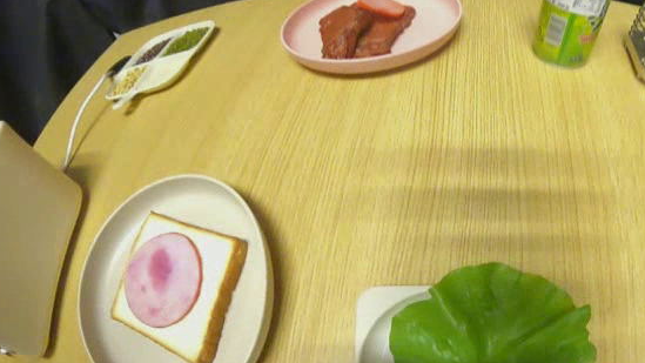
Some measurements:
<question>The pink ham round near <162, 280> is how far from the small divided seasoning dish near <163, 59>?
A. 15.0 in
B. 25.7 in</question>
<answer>A</answer>
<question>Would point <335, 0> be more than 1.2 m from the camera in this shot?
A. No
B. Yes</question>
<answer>A</answer>
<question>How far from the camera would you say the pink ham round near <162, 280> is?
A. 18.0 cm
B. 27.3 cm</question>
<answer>B</answer>
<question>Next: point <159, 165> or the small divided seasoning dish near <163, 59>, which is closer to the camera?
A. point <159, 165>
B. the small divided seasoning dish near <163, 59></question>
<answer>A</answer>
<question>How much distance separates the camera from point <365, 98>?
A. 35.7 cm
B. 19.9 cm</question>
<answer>A</answer>
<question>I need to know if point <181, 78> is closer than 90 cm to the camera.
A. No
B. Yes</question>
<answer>B</answer>
